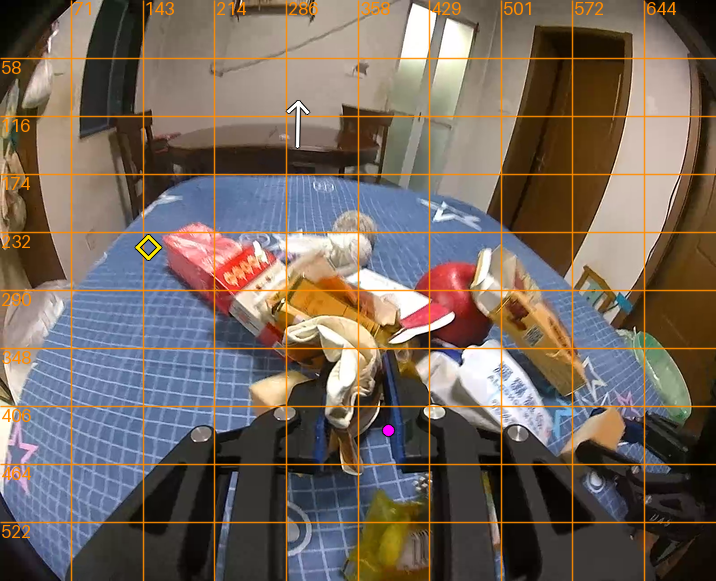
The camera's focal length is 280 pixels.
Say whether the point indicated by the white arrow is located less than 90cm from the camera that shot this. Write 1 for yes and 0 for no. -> 0
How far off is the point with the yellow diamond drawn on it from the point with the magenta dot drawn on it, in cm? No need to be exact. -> 36cm
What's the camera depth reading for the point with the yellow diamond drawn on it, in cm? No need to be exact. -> 28cm
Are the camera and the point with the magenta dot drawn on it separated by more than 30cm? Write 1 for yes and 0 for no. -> 0
